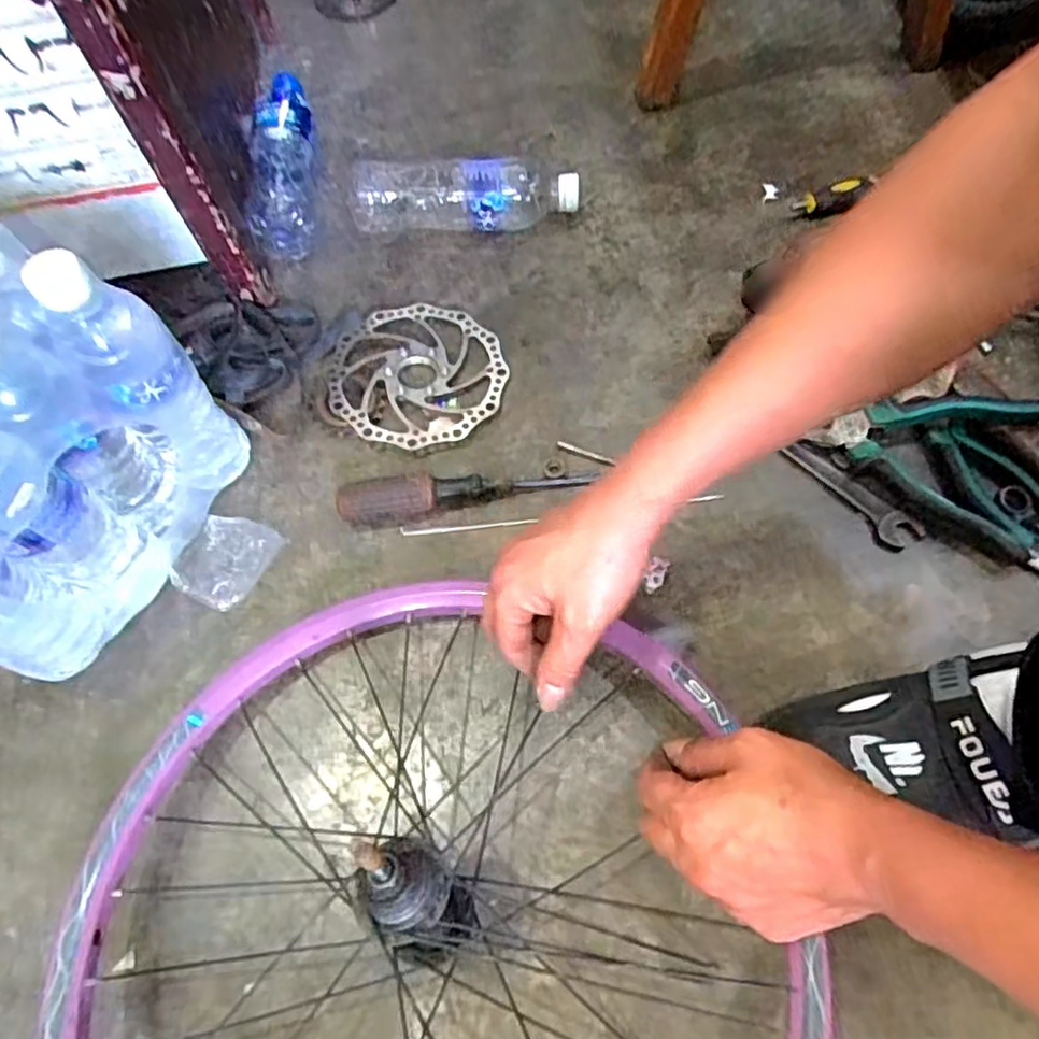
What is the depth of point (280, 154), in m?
0.688
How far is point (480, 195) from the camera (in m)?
0.649
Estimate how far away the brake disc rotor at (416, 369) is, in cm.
61.8
